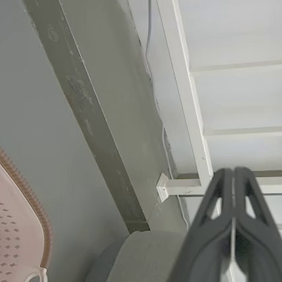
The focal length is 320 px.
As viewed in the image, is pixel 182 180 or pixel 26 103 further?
pixel 182 180

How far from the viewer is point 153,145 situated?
1015 millimetres

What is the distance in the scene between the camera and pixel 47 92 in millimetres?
720

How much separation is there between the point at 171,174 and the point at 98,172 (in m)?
0.319

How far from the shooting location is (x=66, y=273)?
72.5 cm

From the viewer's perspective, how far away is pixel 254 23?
2.914 ft

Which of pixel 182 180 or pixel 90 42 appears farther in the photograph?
pixel 182 180

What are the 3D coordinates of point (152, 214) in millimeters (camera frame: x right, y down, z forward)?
(34, 222, 980)

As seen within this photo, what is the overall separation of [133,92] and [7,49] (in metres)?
0.357

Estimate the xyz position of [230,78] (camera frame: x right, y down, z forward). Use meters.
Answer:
(0.281, -0.202, 0.995)

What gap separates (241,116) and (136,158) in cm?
40.3

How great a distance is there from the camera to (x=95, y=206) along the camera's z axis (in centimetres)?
84.2

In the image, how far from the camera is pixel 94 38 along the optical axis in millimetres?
758

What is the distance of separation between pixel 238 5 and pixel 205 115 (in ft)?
1.218

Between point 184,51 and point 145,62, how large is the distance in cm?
26.3

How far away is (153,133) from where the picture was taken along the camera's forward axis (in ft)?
3.386

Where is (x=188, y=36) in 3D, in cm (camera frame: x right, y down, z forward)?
(14.2, -31.5, 97.2)

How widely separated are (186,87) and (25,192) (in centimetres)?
47.2

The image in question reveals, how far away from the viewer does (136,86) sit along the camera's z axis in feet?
3.060

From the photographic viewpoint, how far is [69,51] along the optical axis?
70.7 centimetres
